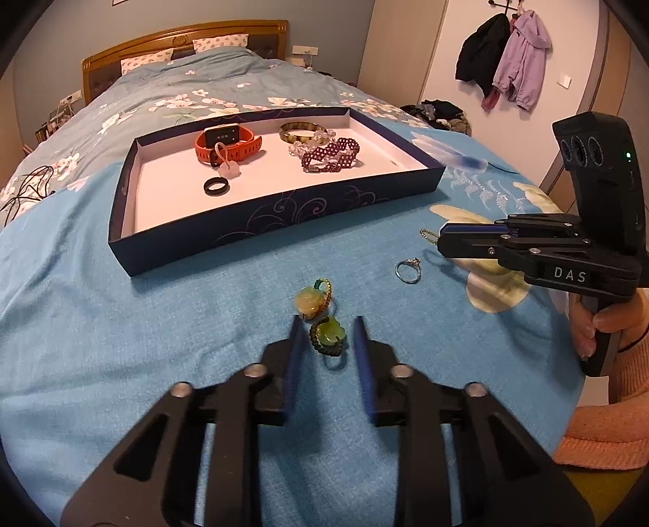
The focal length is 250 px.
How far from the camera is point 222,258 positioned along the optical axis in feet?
0.494

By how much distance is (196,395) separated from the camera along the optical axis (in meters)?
0.065

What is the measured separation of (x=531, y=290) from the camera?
0.578 ft

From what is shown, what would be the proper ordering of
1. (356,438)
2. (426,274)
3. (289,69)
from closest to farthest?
1. (356,438)
2. (426,274)
3. (289,69)

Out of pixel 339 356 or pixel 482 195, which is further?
pixel 482 195

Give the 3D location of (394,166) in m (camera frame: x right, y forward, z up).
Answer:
(0.079, 0.273, 0.112)

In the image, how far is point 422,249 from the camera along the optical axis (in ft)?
0.610

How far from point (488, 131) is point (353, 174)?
5.432ft

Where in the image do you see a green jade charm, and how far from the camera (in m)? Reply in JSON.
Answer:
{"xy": [327, 335], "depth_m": 0.122}

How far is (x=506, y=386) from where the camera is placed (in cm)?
11.7

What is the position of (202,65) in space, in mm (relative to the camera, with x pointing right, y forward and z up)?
(-838, 1120, 1312)

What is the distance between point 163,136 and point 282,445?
31.1 cm

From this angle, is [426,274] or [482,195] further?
[482,195]

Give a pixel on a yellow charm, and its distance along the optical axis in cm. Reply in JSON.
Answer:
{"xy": [310, 302], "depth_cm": 13.2}

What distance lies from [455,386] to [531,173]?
1636 mm

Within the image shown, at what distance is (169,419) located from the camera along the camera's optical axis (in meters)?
0.051

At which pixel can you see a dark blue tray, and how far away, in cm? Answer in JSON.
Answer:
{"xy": [280, 211], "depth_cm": 16.3}

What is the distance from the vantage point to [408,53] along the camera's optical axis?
1493mm

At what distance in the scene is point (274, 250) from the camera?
0.162 m

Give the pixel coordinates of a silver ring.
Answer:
[408, 270]

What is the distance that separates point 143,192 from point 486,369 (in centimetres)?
31.1

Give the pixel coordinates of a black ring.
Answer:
(216, 187)

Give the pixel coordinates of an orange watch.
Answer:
(229,144)
